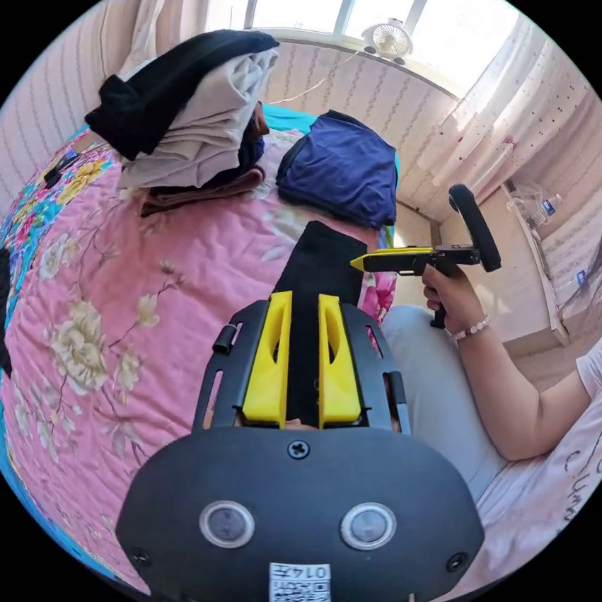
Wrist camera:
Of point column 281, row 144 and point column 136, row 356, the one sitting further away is point column 281, row 144.
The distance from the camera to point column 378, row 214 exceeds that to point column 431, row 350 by 8.9 centimeters.
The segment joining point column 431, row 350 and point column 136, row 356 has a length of 46.8 centimeters.
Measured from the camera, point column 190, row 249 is 31.9 centimeters away.
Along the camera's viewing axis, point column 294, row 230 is 36.5 centimeters out.
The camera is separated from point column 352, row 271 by 34.0 centimeters.
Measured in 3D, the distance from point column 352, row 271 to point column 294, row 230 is 13.5 centimeters.
